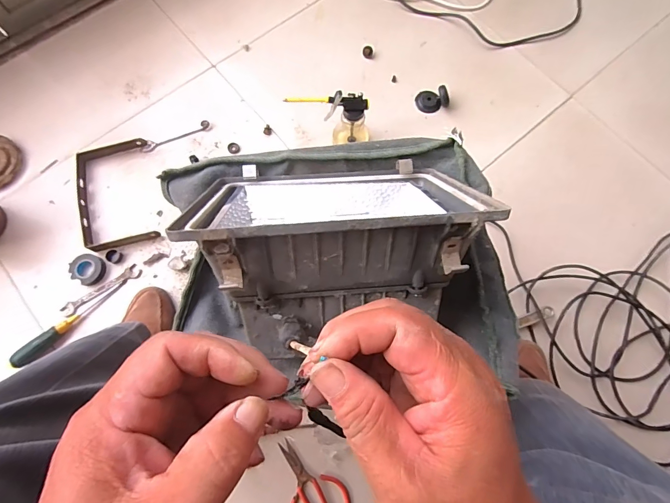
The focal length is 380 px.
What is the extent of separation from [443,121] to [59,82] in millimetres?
841

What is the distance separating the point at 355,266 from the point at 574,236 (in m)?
0.67

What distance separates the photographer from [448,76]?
34.00 inches

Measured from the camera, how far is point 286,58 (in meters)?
0.86

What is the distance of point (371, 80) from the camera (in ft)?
2.81

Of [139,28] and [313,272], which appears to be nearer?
[313,272]

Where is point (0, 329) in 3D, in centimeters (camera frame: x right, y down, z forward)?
(-64.1, 15.0, 72.0)

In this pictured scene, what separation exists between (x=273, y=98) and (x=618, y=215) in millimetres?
768

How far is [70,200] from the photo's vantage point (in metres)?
0.76

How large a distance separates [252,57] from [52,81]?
43.0 centimetres

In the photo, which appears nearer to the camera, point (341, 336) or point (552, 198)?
point (341, 336)

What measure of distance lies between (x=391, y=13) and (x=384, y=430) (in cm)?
98.2

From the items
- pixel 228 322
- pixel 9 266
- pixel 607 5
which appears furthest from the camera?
pixel 607 5

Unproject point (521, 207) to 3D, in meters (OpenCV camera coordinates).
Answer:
(0.389, -0.091, 0.782)

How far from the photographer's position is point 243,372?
0.17 metres

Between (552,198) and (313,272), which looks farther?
(552,198)

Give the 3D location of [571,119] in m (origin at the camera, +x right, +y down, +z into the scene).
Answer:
(0.528, -0.294, 0.839)

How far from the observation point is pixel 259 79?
2.767ft

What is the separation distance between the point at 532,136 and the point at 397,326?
0.83 metres

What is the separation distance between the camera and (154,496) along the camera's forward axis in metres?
0.14

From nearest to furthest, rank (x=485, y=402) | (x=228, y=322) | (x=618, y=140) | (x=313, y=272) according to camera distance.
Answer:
(x=485, y=402), (x=313, y=272), (x=228, y=322), (x=618, y=140)

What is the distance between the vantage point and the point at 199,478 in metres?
0.14

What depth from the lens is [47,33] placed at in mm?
849
